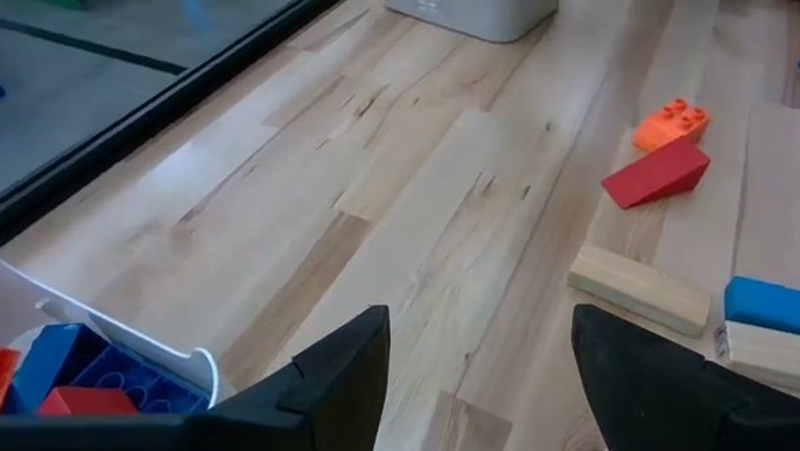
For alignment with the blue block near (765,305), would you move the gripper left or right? For the blue block near (765,305), it's right.
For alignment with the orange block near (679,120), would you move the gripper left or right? For the orange block near (679,120), it's right.
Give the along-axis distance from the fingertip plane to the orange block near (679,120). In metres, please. Still 0.241 metres.
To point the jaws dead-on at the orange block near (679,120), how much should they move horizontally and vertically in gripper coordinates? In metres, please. Go 0.166 metres to the right and 0.034 metres up.
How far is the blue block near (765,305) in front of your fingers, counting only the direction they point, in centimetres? Approximately 11.6 centimetres.
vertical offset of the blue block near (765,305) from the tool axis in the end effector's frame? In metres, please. The up/down offset of the blue block near (765,305) from the tool axis, in gripper coordinates, is 0.054 metres down.
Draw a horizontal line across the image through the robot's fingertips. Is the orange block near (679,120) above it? Yes.
